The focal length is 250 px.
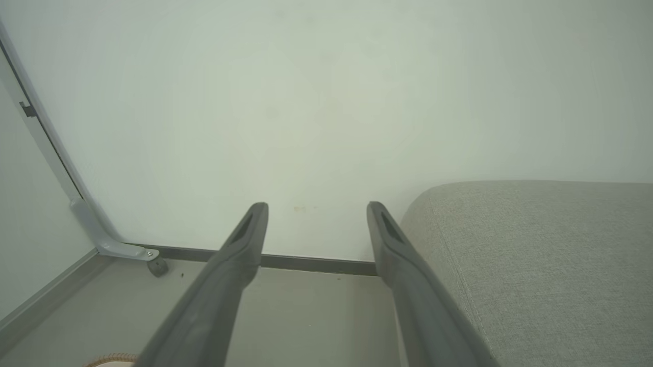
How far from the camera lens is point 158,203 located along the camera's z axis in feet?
2.253

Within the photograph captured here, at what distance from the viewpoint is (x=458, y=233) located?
33.3 centimetres

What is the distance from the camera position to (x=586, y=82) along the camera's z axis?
38.8 centimetres

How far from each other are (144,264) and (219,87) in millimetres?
634

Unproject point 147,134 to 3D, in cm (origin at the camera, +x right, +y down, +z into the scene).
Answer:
(-42.8, -16.0, 57.8)

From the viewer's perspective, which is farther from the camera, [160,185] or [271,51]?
[160,185]

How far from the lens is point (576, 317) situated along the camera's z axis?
0.207 m

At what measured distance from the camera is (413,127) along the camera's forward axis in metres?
0.474

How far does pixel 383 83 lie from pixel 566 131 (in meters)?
0.337

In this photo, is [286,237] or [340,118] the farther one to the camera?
[286,237]

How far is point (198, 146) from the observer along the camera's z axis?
57.3cm

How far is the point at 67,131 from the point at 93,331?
51.3 centimetres

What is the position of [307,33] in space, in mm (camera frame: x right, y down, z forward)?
(-37, -289, 421)

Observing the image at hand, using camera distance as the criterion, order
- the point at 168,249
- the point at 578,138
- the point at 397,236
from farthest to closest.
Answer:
the point at 168,249 > the point at 578,138 > the point at 397,236

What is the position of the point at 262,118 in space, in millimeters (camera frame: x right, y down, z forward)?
(-136, -174, 514)

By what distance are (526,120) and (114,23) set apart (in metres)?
0.795

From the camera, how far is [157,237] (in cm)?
76.3

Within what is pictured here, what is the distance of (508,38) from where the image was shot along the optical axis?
37.8cm

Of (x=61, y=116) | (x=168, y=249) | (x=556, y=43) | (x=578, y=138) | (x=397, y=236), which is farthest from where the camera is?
(x=168, y=249)

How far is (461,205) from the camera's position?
1.243 ft

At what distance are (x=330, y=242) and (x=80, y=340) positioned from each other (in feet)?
2.146

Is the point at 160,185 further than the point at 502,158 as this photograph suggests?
Yes

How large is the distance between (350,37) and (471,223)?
352mm
